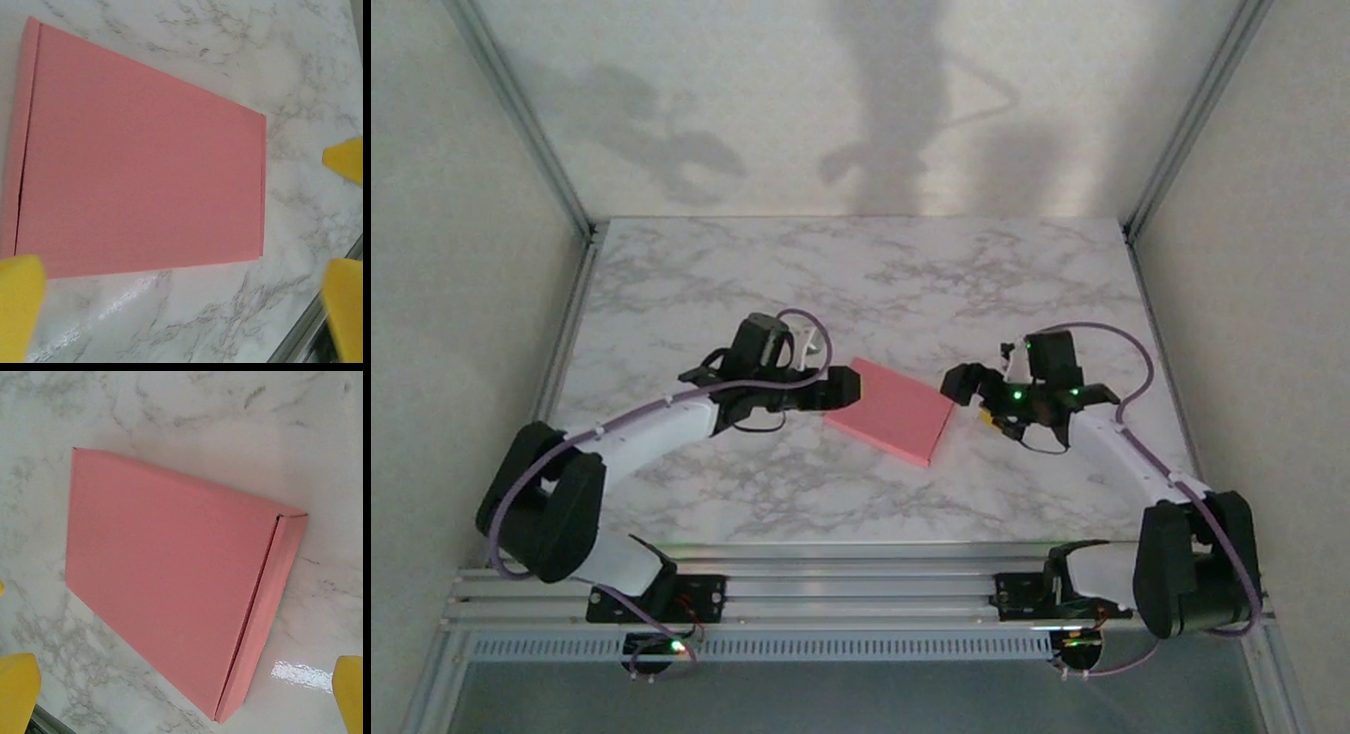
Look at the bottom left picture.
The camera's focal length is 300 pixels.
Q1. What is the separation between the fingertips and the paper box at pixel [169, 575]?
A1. About 97 mm.

